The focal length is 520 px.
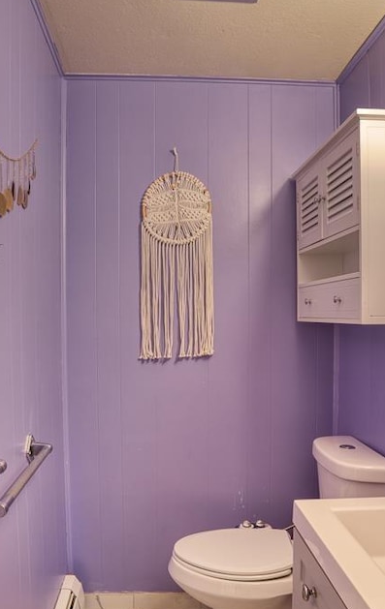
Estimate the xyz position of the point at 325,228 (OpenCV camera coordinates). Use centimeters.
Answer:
(46, -26, 184)

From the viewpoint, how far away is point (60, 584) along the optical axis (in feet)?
6.31

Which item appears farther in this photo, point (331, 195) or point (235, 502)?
point (235, 502)

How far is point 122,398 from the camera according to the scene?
2182 mm

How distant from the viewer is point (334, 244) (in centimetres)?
191

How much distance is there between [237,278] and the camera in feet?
7.32

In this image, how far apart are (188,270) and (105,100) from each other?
0.76 meters

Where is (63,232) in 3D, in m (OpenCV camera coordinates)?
(-0.52, -0.28, 2.19)

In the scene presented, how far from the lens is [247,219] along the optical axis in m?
2.25

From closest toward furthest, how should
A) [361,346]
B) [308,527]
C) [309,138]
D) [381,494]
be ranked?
[308,527] < [381,494] < [361,346] < [309,138]

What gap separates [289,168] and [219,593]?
1.68m

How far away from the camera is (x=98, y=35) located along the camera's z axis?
6.47ft

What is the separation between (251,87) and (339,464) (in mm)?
1569

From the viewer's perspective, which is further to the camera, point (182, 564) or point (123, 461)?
point (123, 461)

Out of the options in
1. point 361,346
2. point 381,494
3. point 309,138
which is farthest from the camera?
point 309,138

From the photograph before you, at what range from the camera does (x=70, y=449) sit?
2.16m

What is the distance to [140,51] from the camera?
6.81 feet

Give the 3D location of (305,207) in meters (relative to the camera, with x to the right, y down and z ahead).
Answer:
(0.44, -0.37, 2.05)

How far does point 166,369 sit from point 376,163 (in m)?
1.14

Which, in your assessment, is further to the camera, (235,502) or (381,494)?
(235,502)

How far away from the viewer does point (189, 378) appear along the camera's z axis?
7.18ft

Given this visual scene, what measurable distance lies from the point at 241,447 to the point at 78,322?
0.87 meters

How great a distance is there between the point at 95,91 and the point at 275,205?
2.83 feet
